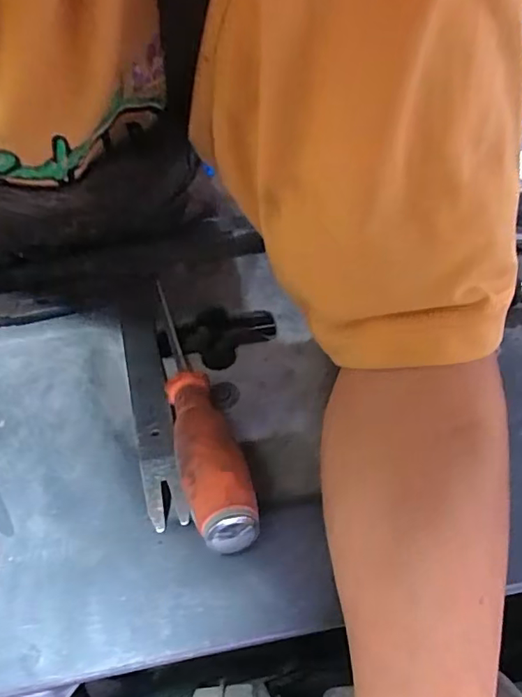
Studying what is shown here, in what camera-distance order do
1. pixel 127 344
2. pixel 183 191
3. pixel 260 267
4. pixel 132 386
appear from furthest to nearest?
pixel 183 191
pixel 260 267
pixel 127 344
pixel 132 386

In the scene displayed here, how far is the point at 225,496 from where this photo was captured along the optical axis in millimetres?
224

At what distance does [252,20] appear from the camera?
8.04 inches

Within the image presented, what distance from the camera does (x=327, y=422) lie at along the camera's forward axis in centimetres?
25.1

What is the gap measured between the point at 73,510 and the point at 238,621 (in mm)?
101

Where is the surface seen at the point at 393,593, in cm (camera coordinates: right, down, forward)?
(4.9, 9.0, 17.7)

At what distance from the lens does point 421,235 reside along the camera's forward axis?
8.05 inches

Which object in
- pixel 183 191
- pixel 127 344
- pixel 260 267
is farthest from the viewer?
pixel 183 191

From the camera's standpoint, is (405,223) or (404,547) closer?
(404,547)

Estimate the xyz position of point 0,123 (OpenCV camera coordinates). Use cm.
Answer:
(-9.2, -7.5, 21.4)

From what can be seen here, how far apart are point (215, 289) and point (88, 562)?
0.234 metres

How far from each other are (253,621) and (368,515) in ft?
0.244

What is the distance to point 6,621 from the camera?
225mm

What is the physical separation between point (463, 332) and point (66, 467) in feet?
0.668

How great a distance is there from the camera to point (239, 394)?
328mm

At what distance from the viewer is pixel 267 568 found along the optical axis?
230mm

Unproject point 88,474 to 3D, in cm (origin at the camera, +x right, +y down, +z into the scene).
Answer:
(-8.9, 6.7, 27.1)

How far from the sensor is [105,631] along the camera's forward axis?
218 millimetres

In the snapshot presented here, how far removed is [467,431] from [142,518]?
157 mm

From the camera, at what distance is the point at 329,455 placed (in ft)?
0.767

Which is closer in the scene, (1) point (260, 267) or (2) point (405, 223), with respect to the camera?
(2) point (405, 223)

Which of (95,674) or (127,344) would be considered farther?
(127,344)

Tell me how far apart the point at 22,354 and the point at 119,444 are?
0.102 m
